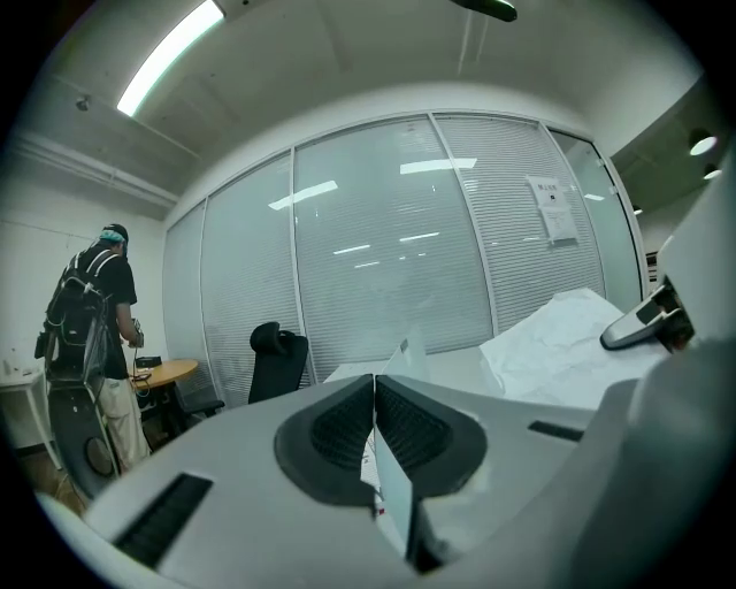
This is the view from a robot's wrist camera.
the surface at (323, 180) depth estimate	103 cm
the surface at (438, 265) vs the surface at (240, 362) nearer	the surface at (438, 265)
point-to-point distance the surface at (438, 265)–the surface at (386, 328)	44 cm
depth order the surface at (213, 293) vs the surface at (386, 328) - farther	the surface at (213, 293)
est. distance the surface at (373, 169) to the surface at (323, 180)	34 cm
